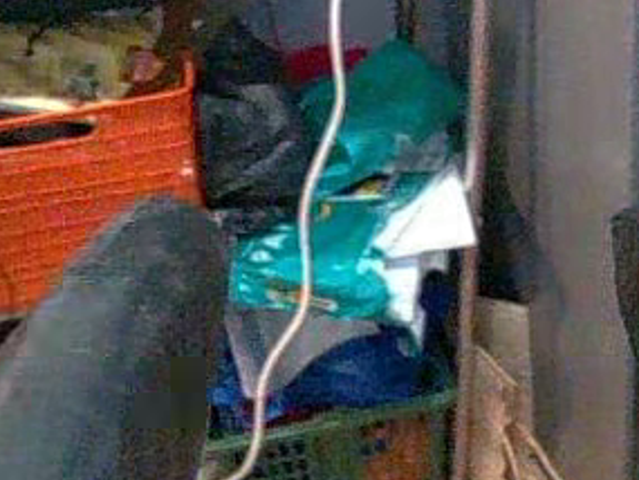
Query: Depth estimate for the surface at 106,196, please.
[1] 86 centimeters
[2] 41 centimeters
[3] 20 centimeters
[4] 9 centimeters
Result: 1
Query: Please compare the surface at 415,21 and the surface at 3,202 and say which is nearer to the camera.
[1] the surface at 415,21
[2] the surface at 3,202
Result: 2
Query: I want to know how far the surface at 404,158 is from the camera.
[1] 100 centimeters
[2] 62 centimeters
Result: 1
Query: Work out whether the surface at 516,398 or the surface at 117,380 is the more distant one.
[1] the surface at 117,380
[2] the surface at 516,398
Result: 2
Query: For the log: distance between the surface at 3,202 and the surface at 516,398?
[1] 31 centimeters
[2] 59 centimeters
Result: 2
